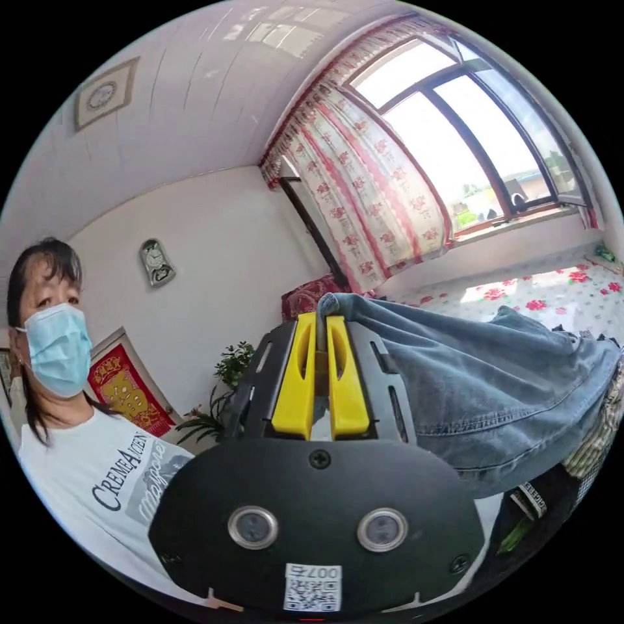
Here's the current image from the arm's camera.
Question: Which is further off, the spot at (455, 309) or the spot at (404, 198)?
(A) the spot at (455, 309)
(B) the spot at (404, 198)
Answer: B

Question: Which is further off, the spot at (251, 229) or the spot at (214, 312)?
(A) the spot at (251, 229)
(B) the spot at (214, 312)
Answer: A

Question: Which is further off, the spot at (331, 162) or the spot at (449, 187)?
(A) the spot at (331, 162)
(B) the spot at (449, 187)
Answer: A

